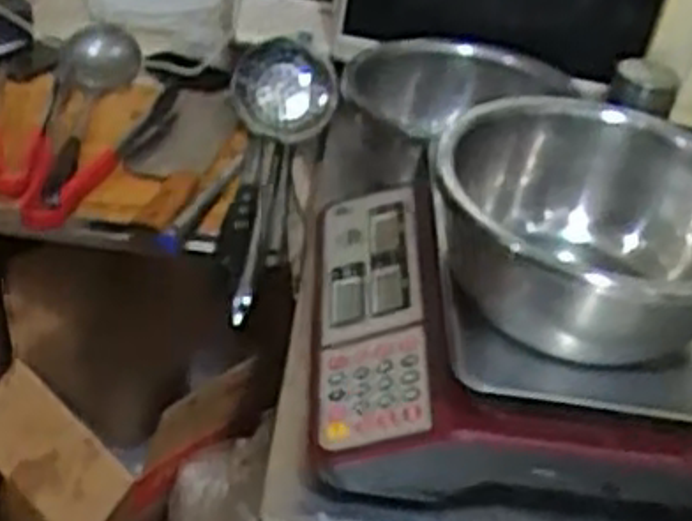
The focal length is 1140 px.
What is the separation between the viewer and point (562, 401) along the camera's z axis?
750 mm

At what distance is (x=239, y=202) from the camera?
3.697 ft

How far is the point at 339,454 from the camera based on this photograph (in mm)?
777

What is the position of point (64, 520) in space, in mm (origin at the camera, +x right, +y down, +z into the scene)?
(-334, 309, 1317)

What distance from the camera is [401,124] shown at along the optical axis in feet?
3.594

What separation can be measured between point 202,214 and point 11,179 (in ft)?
0.682

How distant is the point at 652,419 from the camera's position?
0.749m

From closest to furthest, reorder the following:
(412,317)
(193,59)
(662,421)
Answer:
(662,421), (412,317), (193,59)

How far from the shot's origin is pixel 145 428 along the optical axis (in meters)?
1.421

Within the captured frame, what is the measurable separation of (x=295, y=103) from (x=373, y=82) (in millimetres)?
97

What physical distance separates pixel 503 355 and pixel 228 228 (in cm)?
41.7

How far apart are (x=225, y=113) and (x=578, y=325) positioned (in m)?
0.682

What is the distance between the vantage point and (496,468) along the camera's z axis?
2.560 feet

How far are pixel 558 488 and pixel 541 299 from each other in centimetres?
13.9

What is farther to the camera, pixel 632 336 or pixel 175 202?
pixel 175 202

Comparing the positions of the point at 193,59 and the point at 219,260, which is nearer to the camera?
the point at 219,260

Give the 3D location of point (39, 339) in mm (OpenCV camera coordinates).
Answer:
(-375, 97, 1361)

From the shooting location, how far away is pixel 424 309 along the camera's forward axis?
85.6cm

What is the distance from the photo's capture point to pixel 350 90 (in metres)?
1.210

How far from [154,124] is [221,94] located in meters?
0.089

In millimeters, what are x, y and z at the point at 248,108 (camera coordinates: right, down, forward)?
(-114, -176, 1316)

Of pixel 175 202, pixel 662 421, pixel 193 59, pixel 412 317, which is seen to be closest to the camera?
pixel 662 421

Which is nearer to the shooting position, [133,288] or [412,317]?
[412,317]
